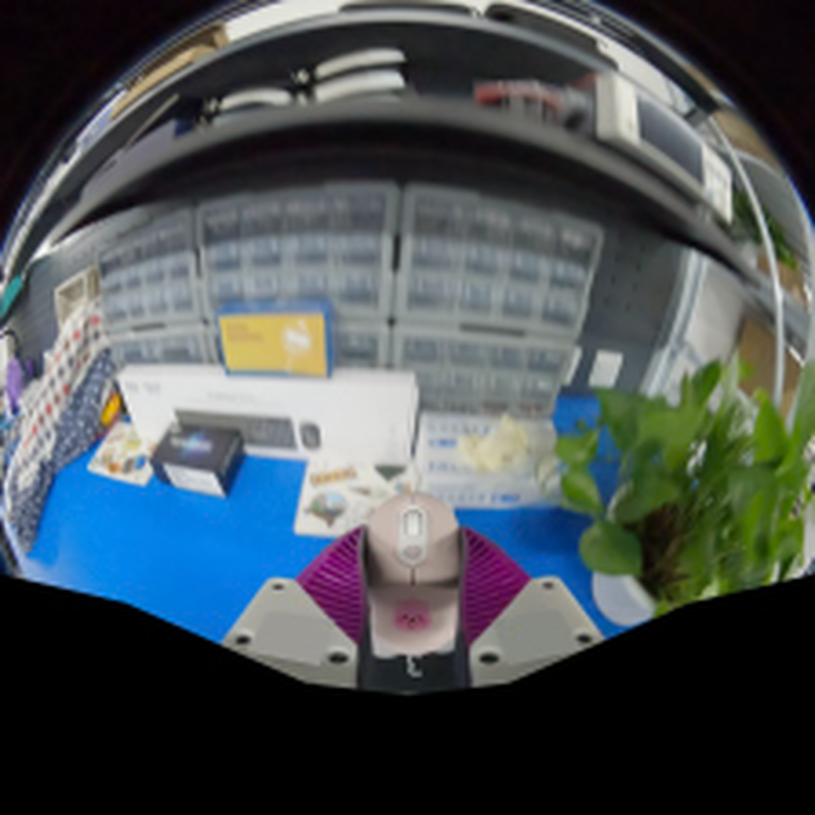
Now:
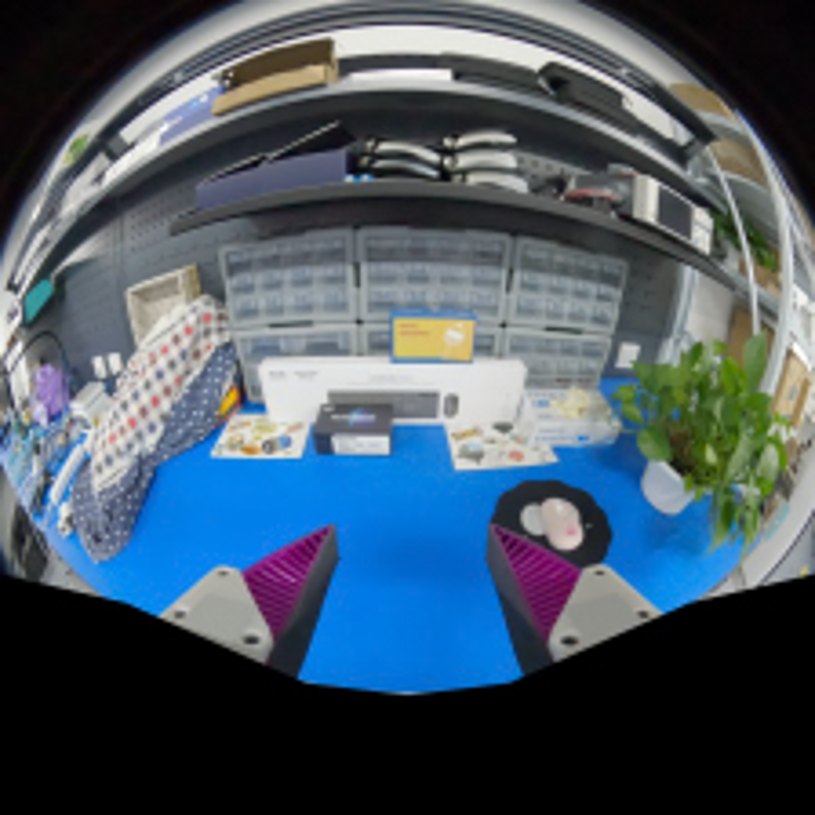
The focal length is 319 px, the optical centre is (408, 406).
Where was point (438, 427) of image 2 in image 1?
[300, 463]
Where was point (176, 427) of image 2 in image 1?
[65, 436]
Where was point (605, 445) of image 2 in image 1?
[543, 509]
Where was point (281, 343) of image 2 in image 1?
[143, 349]
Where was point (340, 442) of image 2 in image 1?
[173, 473]
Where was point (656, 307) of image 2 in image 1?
[648, 307]
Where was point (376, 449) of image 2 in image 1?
[208, 487]
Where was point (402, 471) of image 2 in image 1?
[235, 519]
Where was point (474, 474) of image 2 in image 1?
[318, 542]
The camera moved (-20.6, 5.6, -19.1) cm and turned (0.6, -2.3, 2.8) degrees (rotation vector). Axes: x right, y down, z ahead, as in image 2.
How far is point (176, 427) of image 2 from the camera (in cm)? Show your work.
Match in image 1: (65, 436)
Lens distortion: too large to triangulate
Estimated depth ≈ 54.5 cm
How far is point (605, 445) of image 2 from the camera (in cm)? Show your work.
Match in image 1: (543, 509)
Lens distortion: too large to triangulate
Estimated depth ≈ 60.8 cm
